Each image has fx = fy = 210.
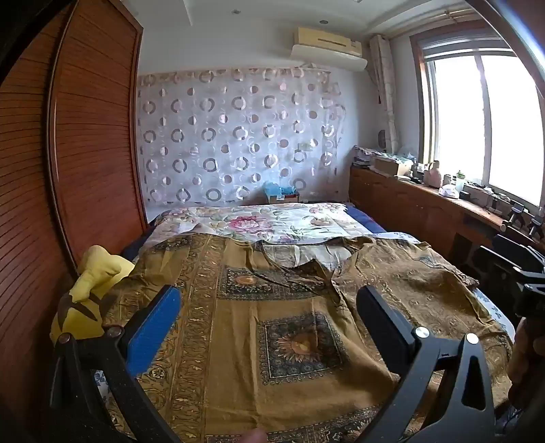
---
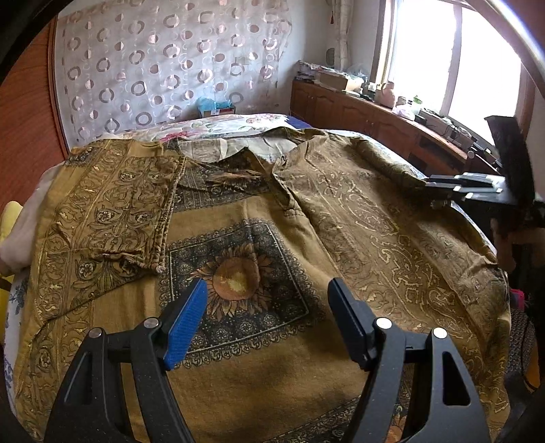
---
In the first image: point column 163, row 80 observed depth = 1.48 m
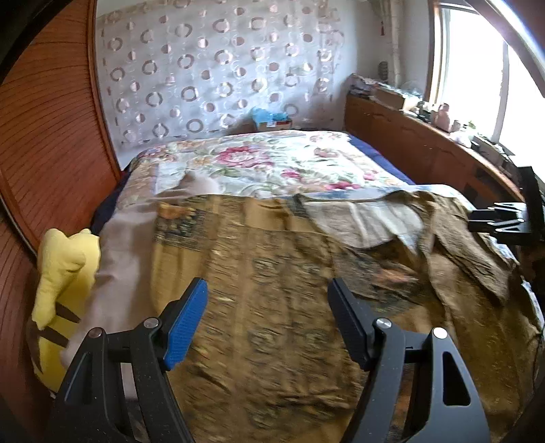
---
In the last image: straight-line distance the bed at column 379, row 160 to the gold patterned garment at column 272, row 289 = 1.13 m
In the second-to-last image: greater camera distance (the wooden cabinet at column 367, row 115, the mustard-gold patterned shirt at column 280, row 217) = the wooden cabinet
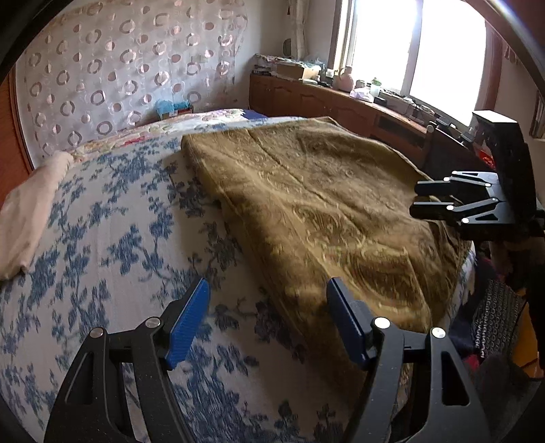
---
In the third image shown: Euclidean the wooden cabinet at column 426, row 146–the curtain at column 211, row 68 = 1.72 m
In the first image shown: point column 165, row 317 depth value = 0.09 m
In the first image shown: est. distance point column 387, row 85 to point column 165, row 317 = 2.44 m
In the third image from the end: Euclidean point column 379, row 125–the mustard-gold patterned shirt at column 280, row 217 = 1.44 m
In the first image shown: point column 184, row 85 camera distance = 1.55 m
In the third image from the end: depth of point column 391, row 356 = 0.05 m
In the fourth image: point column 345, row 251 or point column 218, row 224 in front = point column 345, row 251
